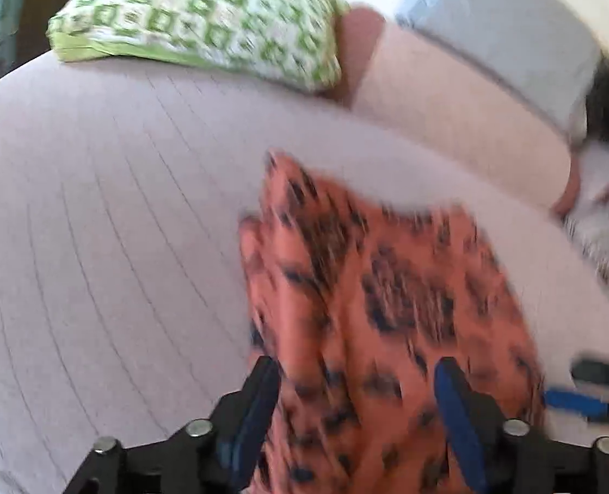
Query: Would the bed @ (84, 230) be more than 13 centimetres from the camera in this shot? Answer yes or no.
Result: yes
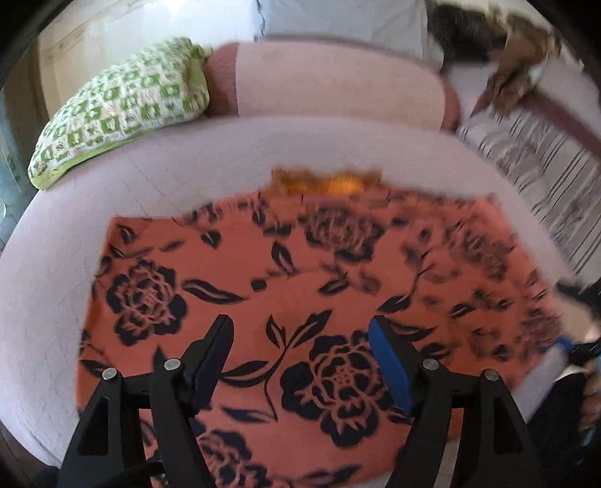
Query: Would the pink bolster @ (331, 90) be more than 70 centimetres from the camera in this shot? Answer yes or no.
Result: no
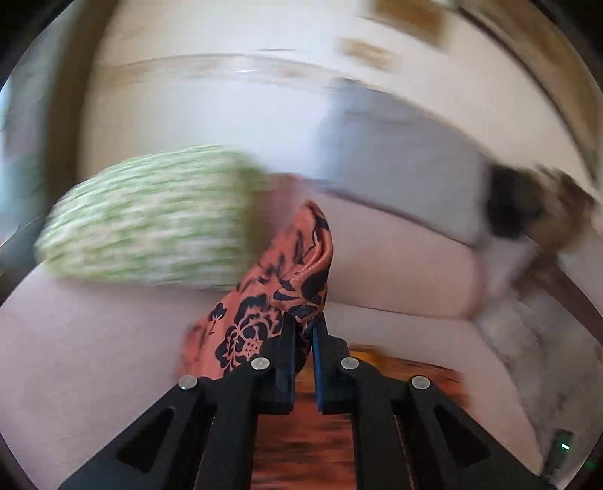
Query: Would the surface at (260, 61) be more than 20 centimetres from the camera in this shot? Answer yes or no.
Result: yes
